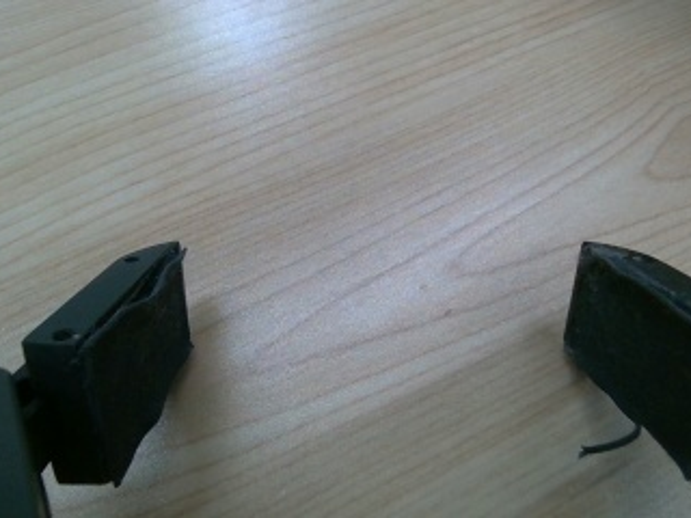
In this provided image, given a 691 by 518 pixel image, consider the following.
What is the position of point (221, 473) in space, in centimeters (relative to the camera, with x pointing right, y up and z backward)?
(-2.4, -4.2, -9.0)

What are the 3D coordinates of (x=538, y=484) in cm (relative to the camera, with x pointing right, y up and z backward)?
(3.7, -4.3, -9.0)

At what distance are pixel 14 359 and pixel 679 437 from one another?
4.85 inches

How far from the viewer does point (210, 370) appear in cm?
9.8

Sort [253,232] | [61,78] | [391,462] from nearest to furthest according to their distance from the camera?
1. [391,462]
2. [253,232]
3. [61,78]

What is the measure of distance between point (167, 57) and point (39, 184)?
0.053 meters

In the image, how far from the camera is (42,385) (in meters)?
0.059

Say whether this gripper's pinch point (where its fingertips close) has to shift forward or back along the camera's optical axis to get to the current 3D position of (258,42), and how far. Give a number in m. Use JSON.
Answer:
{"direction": "forward", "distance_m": 0.030}

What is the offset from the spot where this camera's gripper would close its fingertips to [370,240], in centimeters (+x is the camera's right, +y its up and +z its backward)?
(0.0, 0.6, -0.1)

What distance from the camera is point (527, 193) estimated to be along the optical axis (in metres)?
0.119

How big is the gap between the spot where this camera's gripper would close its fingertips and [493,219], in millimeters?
32

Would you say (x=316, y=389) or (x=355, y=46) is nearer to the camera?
(x=316, y=389)

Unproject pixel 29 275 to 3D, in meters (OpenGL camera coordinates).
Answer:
(-0.074, -0.004, -0.107)

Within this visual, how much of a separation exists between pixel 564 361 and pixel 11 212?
0.443ft

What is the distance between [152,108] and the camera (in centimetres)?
13.0

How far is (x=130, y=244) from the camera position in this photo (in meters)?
0.111

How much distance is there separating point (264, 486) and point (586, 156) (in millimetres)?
112

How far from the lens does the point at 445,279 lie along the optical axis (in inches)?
4.27

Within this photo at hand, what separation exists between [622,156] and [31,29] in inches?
7.02

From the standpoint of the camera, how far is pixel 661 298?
0.225 feet

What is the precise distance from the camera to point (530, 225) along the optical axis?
0.115 metres

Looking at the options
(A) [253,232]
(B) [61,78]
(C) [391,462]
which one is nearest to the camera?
(C) [391,462]

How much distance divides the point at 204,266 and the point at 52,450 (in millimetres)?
53

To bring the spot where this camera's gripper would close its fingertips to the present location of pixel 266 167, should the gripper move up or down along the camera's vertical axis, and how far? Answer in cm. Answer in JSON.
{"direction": "up", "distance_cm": 2.6}

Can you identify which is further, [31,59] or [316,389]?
[31,59]

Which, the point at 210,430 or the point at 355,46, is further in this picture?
the point at 355,46

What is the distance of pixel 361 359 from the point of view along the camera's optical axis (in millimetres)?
100
